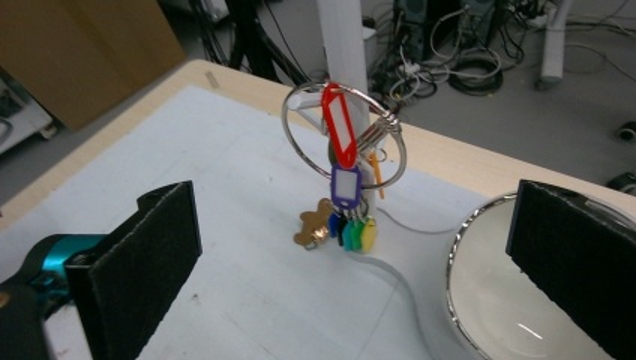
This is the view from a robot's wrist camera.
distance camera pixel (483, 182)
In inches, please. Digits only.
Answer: 14.6
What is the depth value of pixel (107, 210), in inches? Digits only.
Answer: 16.6
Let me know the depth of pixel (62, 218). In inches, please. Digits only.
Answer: 16.9
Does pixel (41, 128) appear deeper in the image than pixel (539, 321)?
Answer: Yes.
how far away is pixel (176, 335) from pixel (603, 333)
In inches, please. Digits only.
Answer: 13.1
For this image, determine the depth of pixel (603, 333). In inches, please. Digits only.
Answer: 2.6
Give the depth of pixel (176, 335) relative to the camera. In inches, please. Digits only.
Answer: 12.2
